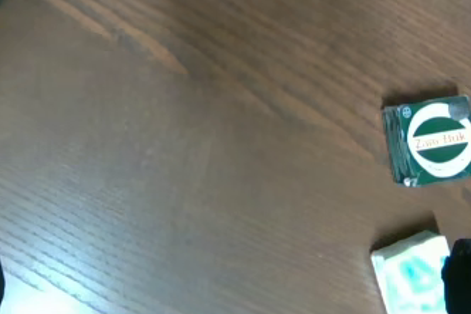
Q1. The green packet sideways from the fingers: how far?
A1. 0.160 meters right.

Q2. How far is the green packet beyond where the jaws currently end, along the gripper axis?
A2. Roughly 0.227 meters.

